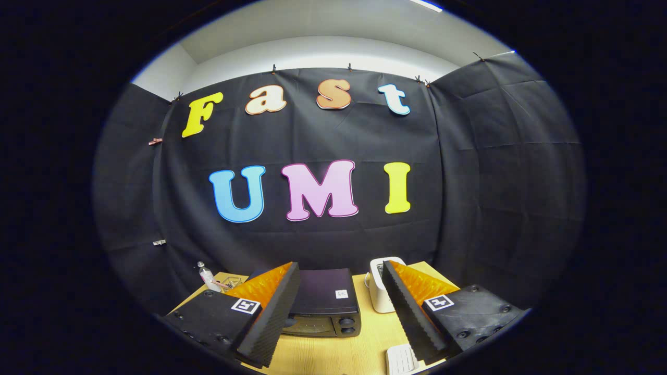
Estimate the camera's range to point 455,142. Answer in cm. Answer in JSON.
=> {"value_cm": 87.1}
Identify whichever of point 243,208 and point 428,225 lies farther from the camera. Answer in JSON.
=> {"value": "point 428,225"}
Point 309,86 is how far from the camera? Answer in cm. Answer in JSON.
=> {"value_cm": 79.4}
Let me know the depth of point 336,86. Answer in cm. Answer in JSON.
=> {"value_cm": 83.3}
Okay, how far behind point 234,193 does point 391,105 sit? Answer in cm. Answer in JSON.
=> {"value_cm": 14.6}
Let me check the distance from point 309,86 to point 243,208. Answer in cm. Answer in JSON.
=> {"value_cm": 86.0}
